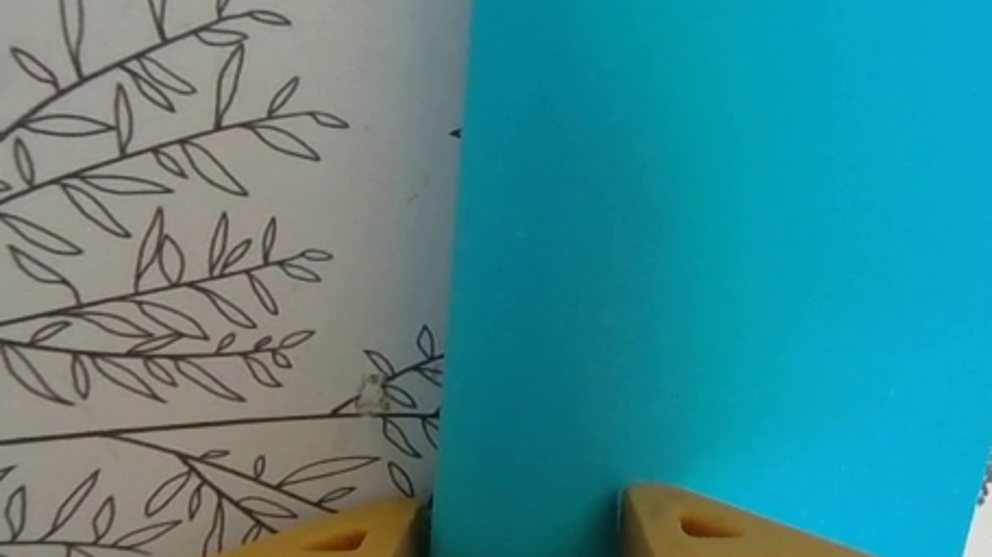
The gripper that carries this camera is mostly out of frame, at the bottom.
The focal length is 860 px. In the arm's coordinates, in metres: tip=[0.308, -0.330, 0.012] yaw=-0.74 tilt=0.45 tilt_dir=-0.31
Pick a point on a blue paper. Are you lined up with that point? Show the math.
Blue paper: at (790, 16)
Where the gripper would land: (521, 530)
Error right in the picture ≈ 0.031 m
Error up in the picture ≈ 0.053 m
Picture right, in the arm's axes = (cos(yaw), sin(yaw)) = (cos(-0.74), sin(-0.74)) = (0.738, -0.674)
Picture up, in the arm's axes = (-sin(yaw), cos(yaw)) = (0.674, 0.738)
Move = error right × picture right + error up × picture up = 0.031 × (0.738, -0.674) + 0.053 × (0.674, 0.738) = (0.059, 0.018) m
Goal = tip + move = (0.308, -0.330) + (0.059, 0.018) = (0.367, -0.312) m
Distance to move = √(0.059² + 0.018²) = 0.062 m
Lined up (within 0.02 m)? 0.062 ≥ 0.02, so no
